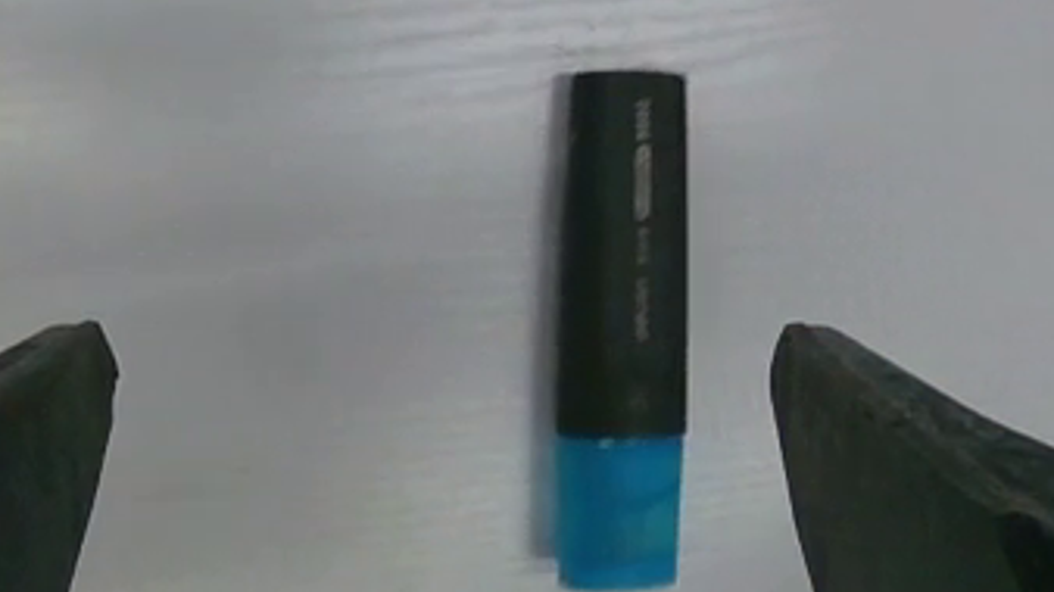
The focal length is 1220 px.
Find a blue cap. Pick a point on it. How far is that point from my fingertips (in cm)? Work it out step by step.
Where the fingertips would meet: at (441, 347), depth ≈ 14.9 cm
Blue cap: at (615, 484), depth ≈ 24.2 cm
Ahead = object depth - fingertip depth = 24.2 - 14.9 = 9.3 cm
Right of the fingertips ≈ 3.1 cm
Down from the fingertips ≈ 3.7 cm
Distance = √(ahead² + right² + down²) = √(9.3² + 3.1² + 3.7²) = 10.5 cm
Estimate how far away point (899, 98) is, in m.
0.27
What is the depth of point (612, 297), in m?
0.24
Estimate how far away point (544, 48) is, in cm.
24.4
